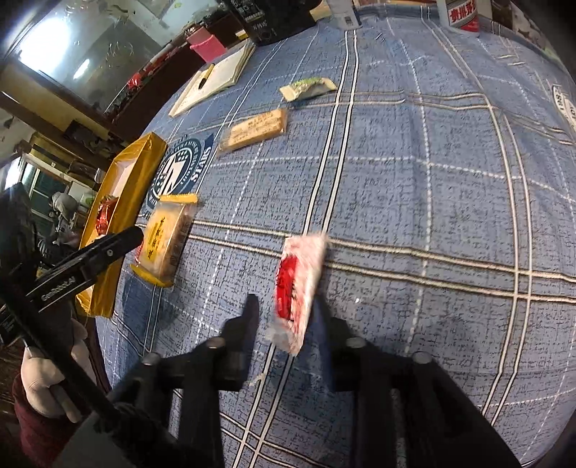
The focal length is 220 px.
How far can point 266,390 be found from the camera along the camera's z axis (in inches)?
5.00

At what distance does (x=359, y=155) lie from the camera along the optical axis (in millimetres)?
154

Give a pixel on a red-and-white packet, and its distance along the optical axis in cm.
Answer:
(296, 284), 12.5 cm

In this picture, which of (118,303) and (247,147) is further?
(118,303)

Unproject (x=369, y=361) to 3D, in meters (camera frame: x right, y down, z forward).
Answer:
(0.029, 0.041, 0.065)

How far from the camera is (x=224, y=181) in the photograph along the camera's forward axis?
0.210m

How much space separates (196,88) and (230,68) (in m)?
0.122

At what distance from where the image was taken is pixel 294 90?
18.5cm

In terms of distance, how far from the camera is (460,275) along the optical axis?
0.324 feet

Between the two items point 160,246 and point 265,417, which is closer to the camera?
point 265,417

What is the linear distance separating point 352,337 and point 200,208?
0.624 ft

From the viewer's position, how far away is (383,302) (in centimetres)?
11.7

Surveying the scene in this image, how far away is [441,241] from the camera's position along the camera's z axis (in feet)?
0.361

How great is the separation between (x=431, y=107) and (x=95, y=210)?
0.608 meters

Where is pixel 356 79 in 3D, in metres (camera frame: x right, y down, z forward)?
(0.076, -0.174, 0.182)

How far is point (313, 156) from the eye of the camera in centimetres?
17.1

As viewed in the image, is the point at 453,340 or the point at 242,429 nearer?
the point at 453,340

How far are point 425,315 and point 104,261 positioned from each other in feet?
0.696
